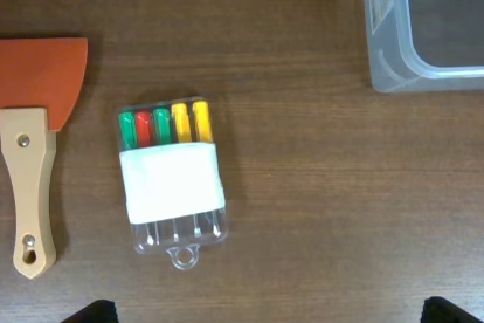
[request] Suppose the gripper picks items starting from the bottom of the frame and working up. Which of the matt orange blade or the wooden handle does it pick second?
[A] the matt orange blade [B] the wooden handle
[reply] [A]
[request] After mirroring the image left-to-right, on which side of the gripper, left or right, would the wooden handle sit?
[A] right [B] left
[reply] [A]
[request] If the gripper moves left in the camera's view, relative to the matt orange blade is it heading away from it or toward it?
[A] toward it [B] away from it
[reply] [A]
